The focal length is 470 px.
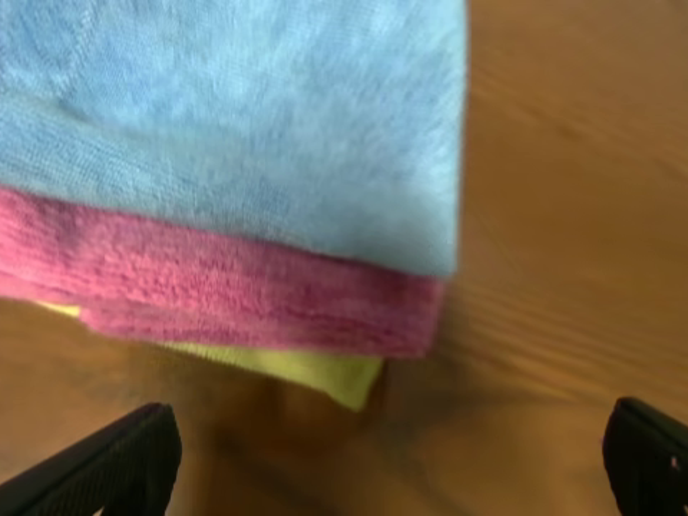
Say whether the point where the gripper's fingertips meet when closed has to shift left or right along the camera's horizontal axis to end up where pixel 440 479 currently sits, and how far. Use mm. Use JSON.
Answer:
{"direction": "right", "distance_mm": 34}

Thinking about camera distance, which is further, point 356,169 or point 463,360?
point 463,360

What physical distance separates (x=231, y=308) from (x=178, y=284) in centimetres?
1.8

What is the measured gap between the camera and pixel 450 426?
0.668 ft

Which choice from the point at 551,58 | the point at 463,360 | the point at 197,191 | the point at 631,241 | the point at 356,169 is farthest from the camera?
the point at 551,58

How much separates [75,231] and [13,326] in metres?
0.067

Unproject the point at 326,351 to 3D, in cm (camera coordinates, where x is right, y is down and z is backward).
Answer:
(-0.6, 3.5, -17.6)

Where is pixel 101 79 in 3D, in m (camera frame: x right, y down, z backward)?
(-0.079, -0.058, -0.158)

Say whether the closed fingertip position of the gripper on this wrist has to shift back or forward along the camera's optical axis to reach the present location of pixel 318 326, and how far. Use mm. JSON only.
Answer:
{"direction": "forward", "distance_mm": 67}

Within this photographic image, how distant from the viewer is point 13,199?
0.475 ft

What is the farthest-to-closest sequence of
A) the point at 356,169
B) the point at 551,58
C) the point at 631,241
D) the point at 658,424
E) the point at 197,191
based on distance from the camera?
the point at 551,58 > the point at 631,241 > the point at 356,169 > the point at 197,191 > the point at 658,424

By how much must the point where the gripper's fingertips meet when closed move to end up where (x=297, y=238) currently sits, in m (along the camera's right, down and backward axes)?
(-0.021, -0.040, -0.050)

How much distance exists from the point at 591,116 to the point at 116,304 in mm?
320

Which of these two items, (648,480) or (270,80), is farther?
(270,80)

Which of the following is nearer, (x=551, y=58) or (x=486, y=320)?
(x=486, y=320)

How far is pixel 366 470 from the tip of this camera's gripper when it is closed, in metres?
0.108

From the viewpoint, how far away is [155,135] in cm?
14.4

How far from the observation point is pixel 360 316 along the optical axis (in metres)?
0.162

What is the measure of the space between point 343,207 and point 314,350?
0.059m

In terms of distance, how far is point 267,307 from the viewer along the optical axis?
0.154 metres

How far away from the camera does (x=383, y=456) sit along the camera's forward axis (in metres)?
0.193

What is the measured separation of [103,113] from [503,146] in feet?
0.727

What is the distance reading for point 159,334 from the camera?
0.166 m

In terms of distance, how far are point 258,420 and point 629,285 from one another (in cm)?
21.9

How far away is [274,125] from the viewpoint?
16.1cm

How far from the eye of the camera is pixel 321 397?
19.8 cm

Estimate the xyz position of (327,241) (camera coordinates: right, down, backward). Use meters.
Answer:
(-0.005, -0.005, -0.147)
